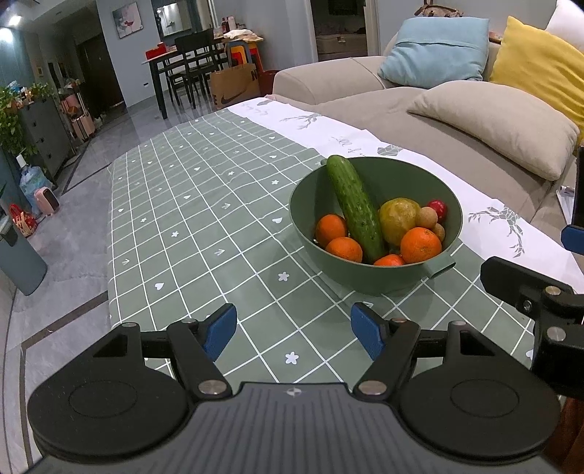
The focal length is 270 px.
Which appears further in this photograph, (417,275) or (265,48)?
(265,48)

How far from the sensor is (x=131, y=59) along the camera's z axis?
3.17 m

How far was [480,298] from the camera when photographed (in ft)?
0.86

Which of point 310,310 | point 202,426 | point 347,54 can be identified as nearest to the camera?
point 202,426

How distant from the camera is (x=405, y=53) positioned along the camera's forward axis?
2.741 feet

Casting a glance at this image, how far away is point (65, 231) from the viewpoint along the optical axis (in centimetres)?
129.7

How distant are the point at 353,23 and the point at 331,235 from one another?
4991 millimetres

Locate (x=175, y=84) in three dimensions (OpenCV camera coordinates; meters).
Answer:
(-1.512, -2.028, 2.814)

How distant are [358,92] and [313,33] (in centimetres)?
173.6

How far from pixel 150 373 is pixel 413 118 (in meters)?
0.76

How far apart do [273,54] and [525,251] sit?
2.81 m

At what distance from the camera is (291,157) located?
21.15 inches

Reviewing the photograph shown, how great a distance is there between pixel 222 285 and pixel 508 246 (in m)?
0.41

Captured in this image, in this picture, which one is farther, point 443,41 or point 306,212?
point 443,41

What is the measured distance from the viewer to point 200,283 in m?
0.34

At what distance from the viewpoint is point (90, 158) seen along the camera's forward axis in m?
2.27

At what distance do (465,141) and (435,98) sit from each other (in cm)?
14.7

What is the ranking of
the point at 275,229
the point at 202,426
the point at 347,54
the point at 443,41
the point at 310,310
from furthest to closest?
1. the point at 347,54
2. the point at 443,41
3. the point at 275,229
4. the point at 310,310
5. the point at 202,426

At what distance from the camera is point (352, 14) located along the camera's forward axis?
11.036 ft

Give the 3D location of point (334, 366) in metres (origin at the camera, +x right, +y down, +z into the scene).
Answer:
(0.040, 0.120, 0.244)

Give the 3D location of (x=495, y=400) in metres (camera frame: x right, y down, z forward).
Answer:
(0.049, 0.038, 0.043)

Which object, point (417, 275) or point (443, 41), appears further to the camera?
point (443, 41)

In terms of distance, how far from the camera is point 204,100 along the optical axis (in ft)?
8.94
